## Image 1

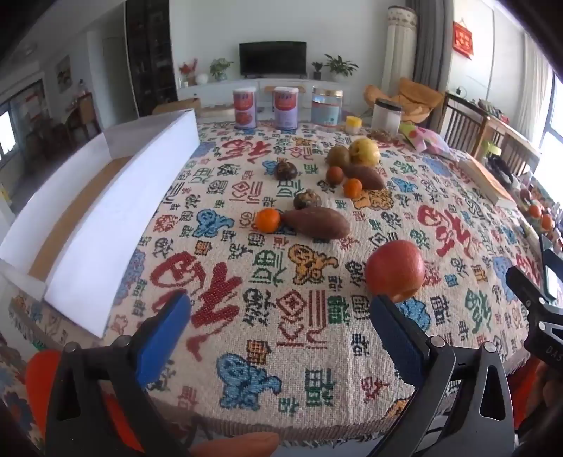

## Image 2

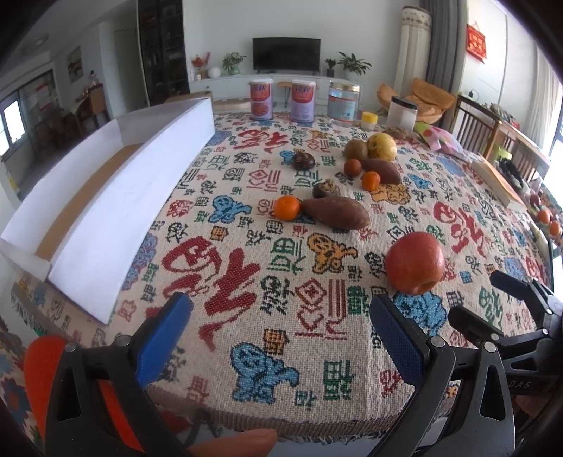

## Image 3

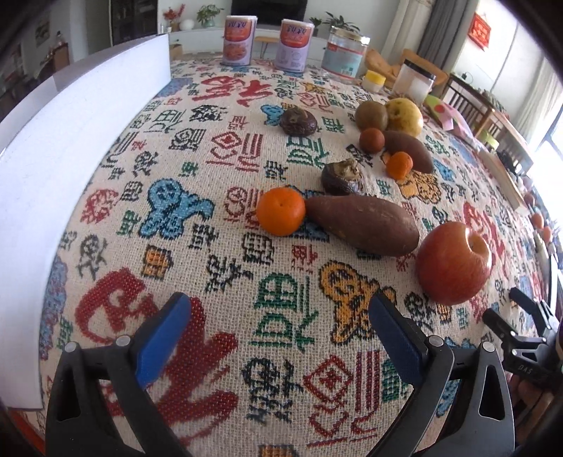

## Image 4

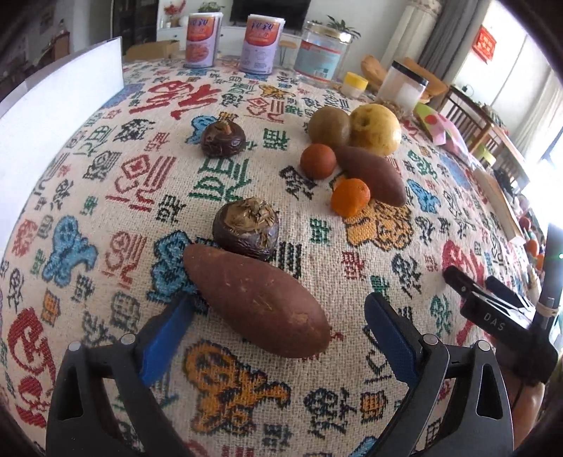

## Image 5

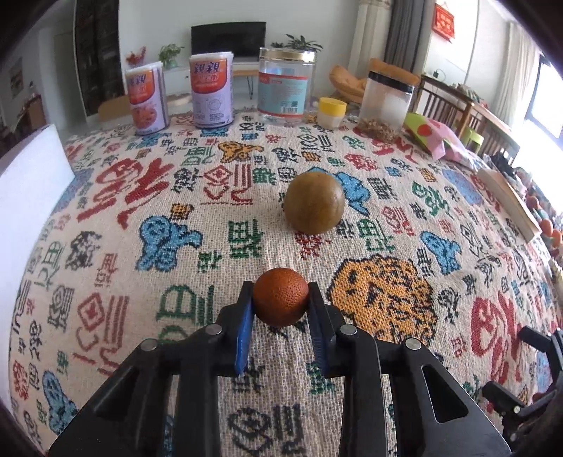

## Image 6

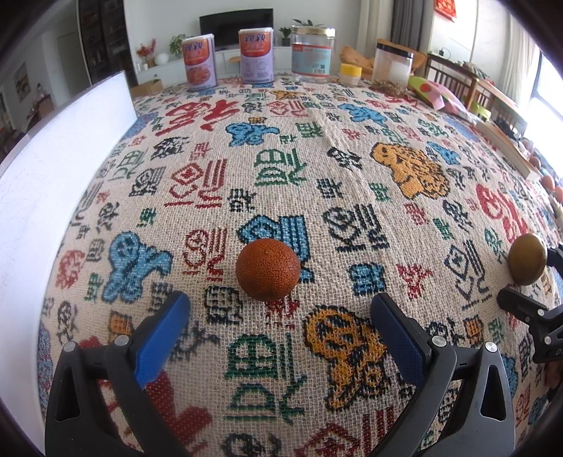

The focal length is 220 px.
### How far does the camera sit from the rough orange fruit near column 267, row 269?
3.8 inches

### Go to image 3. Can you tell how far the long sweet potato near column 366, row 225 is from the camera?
5.3 inches

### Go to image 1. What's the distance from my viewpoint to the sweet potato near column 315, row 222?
10.2 inches

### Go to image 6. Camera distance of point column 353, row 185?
6.5 inches

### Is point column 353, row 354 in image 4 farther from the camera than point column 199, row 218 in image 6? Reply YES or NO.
NO

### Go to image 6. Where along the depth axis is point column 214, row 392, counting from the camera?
3.2 inches

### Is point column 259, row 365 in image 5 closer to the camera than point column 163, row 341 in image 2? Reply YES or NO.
NO

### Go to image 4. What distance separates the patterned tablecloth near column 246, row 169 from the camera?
7.0 inches

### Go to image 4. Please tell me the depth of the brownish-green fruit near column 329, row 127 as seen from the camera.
7.6 inches

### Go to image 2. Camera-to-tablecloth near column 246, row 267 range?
9.1 inches

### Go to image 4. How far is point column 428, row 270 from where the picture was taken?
6.5 inches

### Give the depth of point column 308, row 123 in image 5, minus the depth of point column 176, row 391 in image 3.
9.4 inches

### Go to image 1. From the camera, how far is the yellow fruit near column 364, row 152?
14.5 inches

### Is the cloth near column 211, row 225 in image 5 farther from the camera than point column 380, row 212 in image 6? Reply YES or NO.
YES

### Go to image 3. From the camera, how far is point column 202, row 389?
3.7 inches

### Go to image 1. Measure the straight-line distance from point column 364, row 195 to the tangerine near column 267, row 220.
7.1 inches

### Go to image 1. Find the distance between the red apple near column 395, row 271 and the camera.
7.0 inches

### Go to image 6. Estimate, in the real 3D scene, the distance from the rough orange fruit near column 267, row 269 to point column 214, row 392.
2.7 inches

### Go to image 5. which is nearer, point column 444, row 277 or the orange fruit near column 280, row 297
the orange fruit near column 280, row 297

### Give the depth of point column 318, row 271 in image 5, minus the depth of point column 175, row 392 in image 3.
2.5 inches

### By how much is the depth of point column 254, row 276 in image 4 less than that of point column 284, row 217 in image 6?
2.0 inches

